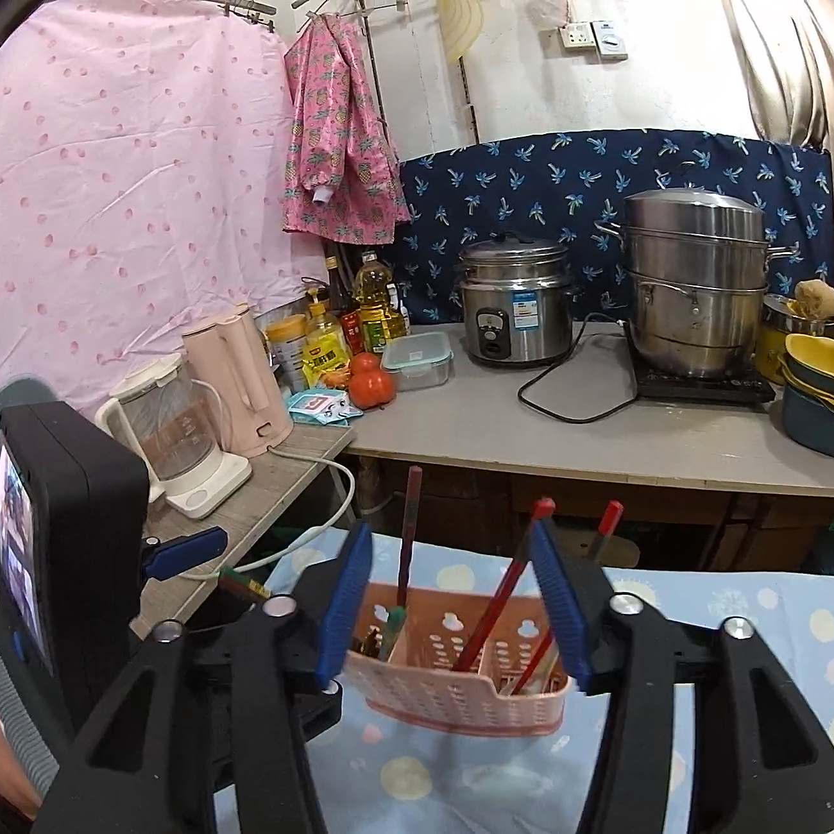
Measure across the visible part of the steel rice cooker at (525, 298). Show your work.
Actual size ≈ 22.6 cm
Opposite edges: (461, 299), (570, 298)
Size in the image = sqrt((570 - 461)^2 + (299 - 298)^2) = 109 px
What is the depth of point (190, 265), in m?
0.668
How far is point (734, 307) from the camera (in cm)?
51.0
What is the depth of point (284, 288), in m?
0.954
